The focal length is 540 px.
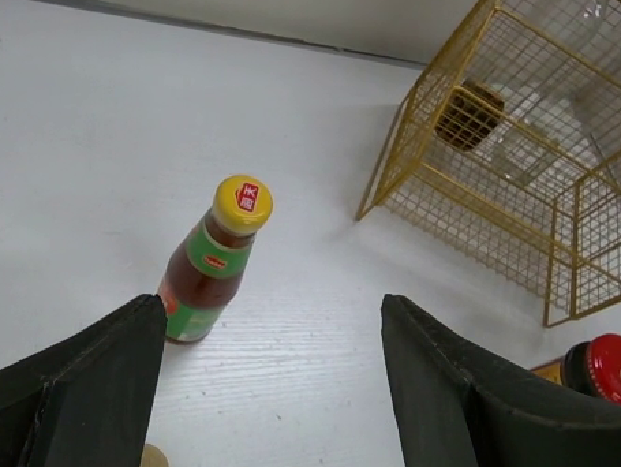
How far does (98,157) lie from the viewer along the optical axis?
48.8 cm

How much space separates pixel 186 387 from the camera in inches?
16.41

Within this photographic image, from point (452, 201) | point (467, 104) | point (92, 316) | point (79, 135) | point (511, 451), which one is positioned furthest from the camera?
point (452, 201)

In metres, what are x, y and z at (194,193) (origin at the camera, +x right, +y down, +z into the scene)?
(-0.111, -0.038, 0.509)

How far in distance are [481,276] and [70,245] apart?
429mm

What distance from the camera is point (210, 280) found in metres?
0.341

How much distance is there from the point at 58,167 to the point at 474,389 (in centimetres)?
46.7

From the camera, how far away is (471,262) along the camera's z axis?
611 millimetres

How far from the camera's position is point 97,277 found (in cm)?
43.1

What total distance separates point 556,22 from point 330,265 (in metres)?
0.309

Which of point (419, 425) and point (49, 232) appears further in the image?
point (49, 232)

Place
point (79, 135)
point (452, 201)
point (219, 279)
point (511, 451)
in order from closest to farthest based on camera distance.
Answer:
point (511, 451) → point (219, 279) → point (79, 135) → point (452, 201)

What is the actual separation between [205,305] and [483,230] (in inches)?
15.78

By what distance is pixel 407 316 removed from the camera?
4.78 inches

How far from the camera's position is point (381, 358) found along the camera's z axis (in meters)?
0.502

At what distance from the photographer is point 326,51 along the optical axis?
0.702m

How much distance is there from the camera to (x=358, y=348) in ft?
1.629

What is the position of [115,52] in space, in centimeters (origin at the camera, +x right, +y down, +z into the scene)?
(-20.5, -19.0, 55.7)

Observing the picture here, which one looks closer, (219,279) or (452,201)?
(219,279)

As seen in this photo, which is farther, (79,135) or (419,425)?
(79,135)

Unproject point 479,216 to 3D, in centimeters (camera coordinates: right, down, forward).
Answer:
(20.2, -2.0, 64.5)

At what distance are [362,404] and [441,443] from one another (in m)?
0.397

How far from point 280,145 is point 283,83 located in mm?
95
